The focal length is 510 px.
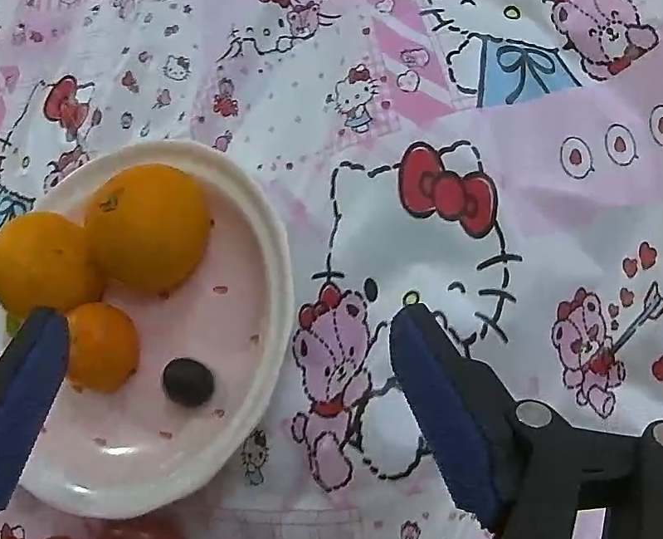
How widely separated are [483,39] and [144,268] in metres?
0.195

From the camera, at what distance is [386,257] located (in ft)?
0.697

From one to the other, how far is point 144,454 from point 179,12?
266 millimetres

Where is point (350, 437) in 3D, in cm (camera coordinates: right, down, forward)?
(0.9, 6.4, 19.0)

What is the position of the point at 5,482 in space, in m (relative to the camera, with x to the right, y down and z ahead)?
(-0.054, 0.040, 0.071)

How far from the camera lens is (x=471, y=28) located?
0.227 m

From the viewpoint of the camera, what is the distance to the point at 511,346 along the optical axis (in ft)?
0.618

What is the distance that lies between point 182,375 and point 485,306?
0.427ft

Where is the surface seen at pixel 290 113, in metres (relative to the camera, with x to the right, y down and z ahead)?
(-0.020, -0.079, 0.253)

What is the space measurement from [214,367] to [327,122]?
5.03 inches

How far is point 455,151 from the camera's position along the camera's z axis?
209mm

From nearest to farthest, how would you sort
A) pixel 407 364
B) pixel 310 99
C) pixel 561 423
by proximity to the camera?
1. pixel 561 423
2. pixel 407 364
3. pixel 310 99

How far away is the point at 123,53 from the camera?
299 mm

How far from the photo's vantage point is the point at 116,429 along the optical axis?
0.765ft

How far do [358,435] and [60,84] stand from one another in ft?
1.033

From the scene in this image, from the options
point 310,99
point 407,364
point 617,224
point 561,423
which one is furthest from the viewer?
point 310,99

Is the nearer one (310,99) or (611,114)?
(611,114)

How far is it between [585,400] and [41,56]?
0.427m

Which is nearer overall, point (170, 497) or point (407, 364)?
point (407, 364)

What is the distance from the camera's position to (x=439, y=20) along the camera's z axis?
0.772 ft

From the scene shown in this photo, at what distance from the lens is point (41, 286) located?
0.226 metres

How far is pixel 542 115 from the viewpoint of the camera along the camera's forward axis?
204 mm

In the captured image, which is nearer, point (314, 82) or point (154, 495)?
point (154, 495)
